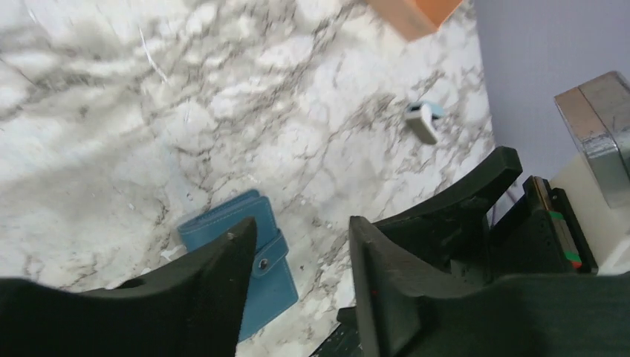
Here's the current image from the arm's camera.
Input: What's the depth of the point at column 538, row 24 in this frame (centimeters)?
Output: ~54.9 centimetres
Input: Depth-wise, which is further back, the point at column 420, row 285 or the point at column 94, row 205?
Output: the point at column 94, row 205
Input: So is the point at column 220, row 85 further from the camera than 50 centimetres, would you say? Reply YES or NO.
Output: NO
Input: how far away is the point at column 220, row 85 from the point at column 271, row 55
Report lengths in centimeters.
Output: ~6.1 centimetres
